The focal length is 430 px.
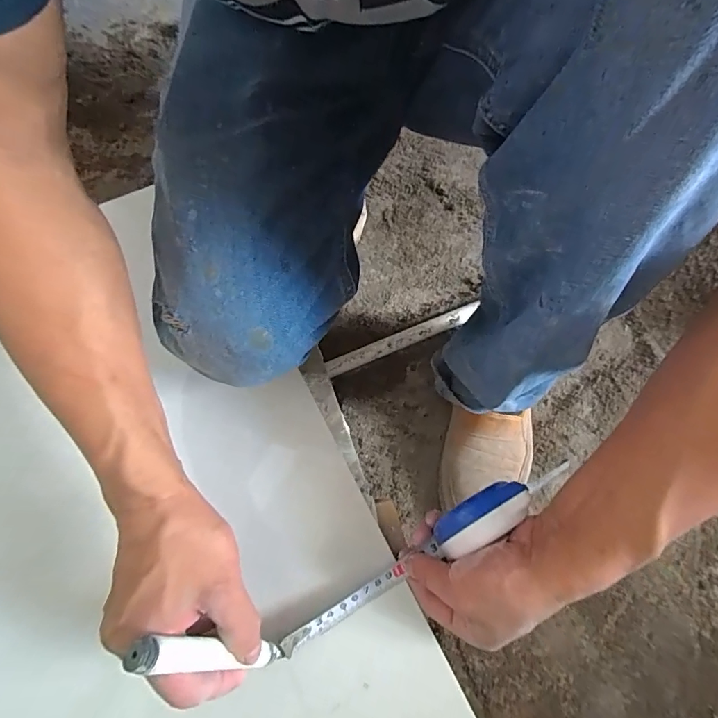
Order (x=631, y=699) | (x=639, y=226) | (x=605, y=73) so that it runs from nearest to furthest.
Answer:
(x=605, y=73), (x=639, y=226), (x=631, y=699)

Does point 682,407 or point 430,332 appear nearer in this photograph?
point 682,407

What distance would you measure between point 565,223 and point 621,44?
8.0 centimetres

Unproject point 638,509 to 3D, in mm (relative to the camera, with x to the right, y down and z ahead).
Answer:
(148, 80, 229)

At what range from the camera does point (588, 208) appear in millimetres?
189

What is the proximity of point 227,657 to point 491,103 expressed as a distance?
322 millimetres

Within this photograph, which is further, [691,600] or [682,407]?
[691,600]

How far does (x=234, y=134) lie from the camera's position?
27.2 centimetres

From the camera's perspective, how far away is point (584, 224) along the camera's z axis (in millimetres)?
196

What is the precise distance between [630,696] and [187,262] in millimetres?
533

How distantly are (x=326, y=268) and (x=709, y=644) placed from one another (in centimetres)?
50.5

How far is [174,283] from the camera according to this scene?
290 mm

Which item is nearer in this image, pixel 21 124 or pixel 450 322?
pixel 21 124

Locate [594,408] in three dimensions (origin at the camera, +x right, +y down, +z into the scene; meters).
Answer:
(0.279, 0.059, 0.512)

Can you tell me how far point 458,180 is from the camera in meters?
0.675

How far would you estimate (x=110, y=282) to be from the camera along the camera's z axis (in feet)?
0.867

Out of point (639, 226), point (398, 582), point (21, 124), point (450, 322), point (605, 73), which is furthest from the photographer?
point (450, 322)

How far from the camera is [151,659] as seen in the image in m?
0.201

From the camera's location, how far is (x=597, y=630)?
16.57 inches

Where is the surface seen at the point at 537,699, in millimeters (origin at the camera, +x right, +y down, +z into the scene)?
(164, 313, 396)

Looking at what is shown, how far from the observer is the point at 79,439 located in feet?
0.810

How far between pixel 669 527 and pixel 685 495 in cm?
2.0

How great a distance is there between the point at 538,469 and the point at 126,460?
0.417 metres
